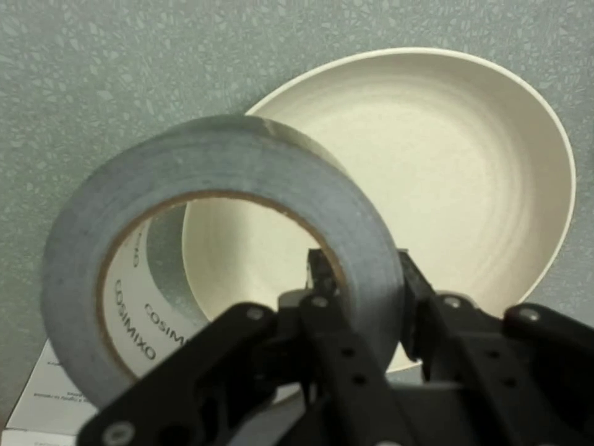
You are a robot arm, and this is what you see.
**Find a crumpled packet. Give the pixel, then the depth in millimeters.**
I don't see the crumpled packet anywhere in the frame.

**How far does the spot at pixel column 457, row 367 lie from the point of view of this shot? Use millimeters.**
About 102 mm from the camera.

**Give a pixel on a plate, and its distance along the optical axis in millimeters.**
column 458, row 173, 310 mm

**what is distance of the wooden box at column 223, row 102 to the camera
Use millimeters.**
I can't find the wooden box in this picture.

